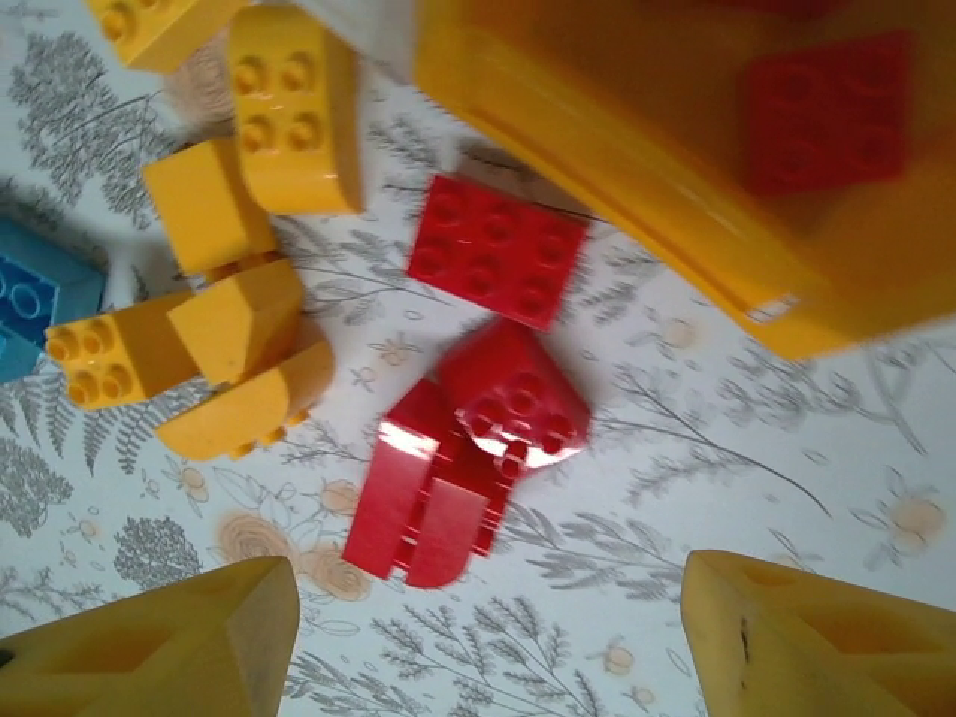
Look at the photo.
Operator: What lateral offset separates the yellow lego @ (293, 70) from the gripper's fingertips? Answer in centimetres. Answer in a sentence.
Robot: To line the gripper up with the yellow lego @ (293, 70), it needs to move 5.4 cm to the left.
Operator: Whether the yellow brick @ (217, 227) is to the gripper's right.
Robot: no
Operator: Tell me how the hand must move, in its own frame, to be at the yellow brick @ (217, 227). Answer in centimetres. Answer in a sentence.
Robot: The gripper should go 8.9 cm to the left, 2.9 cm up and 12.5 cm forward.
